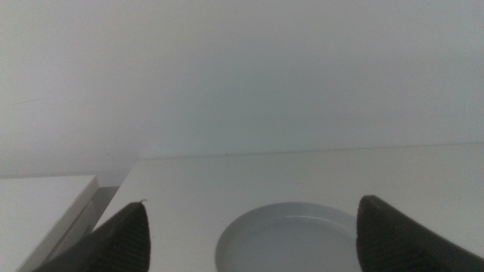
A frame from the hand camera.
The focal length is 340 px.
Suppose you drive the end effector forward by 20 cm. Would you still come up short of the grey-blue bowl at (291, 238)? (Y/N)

Y

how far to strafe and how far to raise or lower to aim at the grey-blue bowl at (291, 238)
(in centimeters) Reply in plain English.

5.7 cm to the right and 19.5 cm down should do it.

